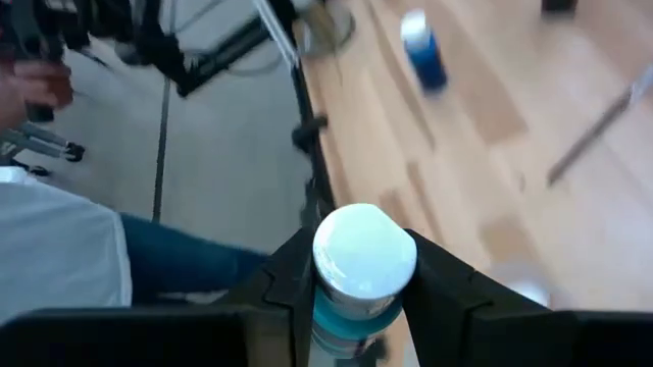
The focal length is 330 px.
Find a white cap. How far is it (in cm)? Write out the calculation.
Location: (363, 248)
Endpoints: (334, 287), (392, 220)
Size in pixels = √((392 - 334)² + (287 - 220)²) = 89 px
Real size ≈ 2.3 cm
Depth = focal length · real size / size in pixels = 330 · 2.3 / 89 = 8.5 cm
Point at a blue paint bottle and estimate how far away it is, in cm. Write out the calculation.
Location: (418, 37)
Endpoints: (408, 56), (436, 46)
Size in pixels = √((436 - 408)² + (56 - 46)²) = 30 px
Real size ≈ 3.1 cm
Depth = focal length · real size / size in pixels = 330 · 3.1 / 30 = 34.1 cm
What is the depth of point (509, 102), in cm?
36.5
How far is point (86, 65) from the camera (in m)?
3.84
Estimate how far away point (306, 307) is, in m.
0.08
